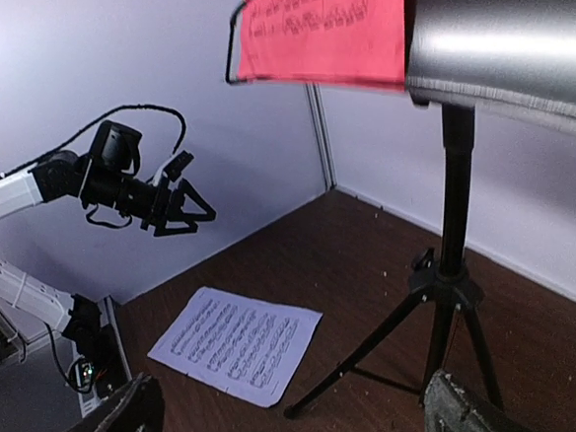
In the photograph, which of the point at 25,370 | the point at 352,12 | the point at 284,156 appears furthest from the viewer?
the point at 284,156

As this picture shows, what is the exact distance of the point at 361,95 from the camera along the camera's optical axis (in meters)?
0.766

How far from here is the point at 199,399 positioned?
0.490m

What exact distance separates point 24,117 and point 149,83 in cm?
29.4

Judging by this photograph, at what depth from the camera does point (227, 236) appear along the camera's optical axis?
36.04 inches

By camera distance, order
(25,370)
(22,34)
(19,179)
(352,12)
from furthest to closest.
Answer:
(25,370) > (22,34) > (19,179) > (352,12)

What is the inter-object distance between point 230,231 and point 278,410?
547 mm

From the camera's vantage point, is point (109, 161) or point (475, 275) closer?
point (109, 161)

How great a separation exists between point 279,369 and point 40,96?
71.4 centimetres

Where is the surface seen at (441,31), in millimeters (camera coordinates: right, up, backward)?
(66, 79, -118)

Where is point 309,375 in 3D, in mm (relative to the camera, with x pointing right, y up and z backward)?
(34, -256, -497)

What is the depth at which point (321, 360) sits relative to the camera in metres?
0.517

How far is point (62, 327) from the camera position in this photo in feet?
1.607

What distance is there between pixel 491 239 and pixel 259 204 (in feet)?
1.998

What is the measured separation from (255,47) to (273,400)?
479mm

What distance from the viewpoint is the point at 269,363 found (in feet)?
1.746

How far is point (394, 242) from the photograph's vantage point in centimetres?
72.7

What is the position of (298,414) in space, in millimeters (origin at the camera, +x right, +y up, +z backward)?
(15, -293, -435)

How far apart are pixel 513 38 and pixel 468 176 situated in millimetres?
128

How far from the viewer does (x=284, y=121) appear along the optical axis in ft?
2.931

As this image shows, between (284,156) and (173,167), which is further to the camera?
(284,156)

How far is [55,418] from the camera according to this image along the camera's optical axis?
46.2 centimetres

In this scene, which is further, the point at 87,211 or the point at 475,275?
the point at 87,211
